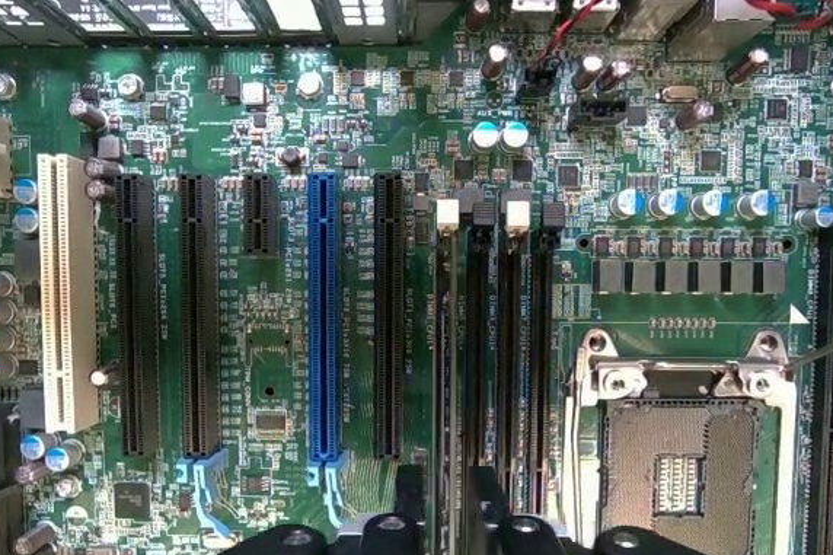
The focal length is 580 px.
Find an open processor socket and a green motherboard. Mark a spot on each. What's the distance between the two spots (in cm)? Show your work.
Open processor socket: pixel (679, 475), depth ≈ 18.8 cm
Green motherboard: pixel (274, 184), depth ≈ 18.3 cm
Offset in the image plane ≈ 16.3 cm
Depth offset = 18.8 - 18.3 = 0.5 cm
Distance = sqrt(offset in the image plane^2 + depth offset^2) = sqrt(16.3^2 + 0.5^2) = 16.3 cm
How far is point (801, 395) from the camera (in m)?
0.19
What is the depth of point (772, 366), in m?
0.18
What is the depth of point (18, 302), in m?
0.19
